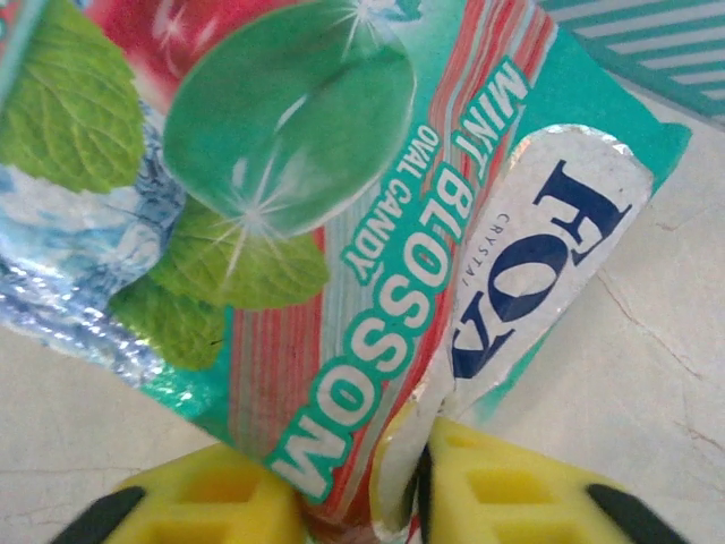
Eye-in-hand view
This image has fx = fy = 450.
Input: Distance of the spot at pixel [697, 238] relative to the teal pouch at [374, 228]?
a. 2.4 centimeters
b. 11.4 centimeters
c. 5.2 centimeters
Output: b
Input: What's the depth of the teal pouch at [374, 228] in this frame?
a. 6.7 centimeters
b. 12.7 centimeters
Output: a
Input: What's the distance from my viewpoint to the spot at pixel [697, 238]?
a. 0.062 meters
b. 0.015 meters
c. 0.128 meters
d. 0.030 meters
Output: c
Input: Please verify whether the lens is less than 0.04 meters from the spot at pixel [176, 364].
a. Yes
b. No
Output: b
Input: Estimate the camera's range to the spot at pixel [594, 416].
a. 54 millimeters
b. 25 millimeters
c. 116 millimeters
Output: c
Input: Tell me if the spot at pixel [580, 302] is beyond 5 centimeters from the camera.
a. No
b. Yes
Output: b
